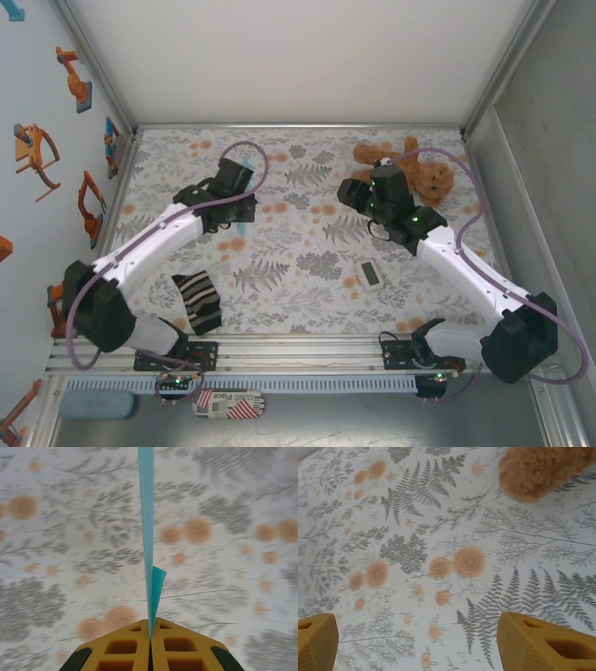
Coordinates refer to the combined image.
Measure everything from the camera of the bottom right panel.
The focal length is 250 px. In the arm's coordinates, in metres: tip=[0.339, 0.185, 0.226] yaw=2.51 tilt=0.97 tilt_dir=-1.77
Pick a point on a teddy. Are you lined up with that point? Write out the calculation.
Teddy: pixel (547, 454)
Where the gripper would land, going straight down: (522, 632)
Gap right in the image: about 0.060 m
Gap up in the image: about 0.154 m
Image right, in the arm's axes = (cos(yaw), sin(yaw)) = (cos(2.51), sin(2.51)) = (-0.807, 0.590)
Image up, in the arm's axes = (-sin(yaw), cos(yaw)) = (-0.590, -0.807)
Move = gap right * image right + gap up * image up = 0.060 * (-0.807, 0.590) + 0.154 * (-0.590, -0.807) = (-0.139, -0.089) m
New position = tip + move = (0.339, 0.185) + (-0.139, -0.089) = (0.200, 0.096) m
Length of the move = sqrt((-0.139)^2 + (-0.089)^2) = 0.165 m
Lined up (within 0.02 m)? 0.165 >= 0.02, so no
